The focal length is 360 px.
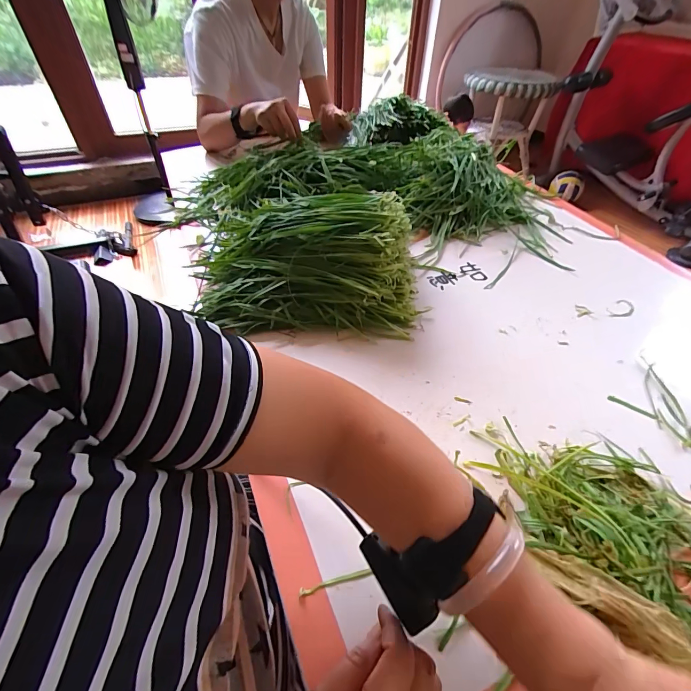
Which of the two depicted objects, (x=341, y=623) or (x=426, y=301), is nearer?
(x=341, y=623)

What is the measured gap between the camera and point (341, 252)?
19.09 inches

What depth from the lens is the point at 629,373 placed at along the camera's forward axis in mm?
478

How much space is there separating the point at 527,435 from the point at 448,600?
0.765 ft

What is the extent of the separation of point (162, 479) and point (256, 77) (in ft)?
3.852

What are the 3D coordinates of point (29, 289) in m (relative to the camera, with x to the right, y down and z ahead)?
(-0.132, -0.023, 0.152)

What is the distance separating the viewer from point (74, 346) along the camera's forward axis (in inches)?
6.14

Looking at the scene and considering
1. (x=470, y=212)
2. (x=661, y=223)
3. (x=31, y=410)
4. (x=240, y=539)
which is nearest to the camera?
(x=31, y=410)

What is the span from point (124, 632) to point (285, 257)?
1.418 feet

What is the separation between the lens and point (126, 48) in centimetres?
169.3

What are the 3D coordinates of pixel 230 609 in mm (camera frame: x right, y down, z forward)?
(-70, 162, 224)

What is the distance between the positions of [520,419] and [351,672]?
11.73 inches

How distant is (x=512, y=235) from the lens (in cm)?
70.1

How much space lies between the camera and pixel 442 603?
0.766 feet

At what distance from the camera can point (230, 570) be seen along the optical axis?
23.0cm

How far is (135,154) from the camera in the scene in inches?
88.13

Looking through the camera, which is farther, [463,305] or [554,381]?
[463,305]

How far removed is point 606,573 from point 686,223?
2698mm

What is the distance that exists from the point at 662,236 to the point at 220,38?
2.464m

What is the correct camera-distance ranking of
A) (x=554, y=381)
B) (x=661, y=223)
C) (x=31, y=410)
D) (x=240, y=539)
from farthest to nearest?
(x=661, y=223), (x=554, y=381), (x=240, y=539), (x=31, y=410)

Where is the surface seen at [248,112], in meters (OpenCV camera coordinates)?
(-0.213, -0.507, 0.795)

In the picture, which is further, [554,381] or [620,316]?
[620,316]

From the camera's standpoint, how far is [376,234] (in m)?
0.466
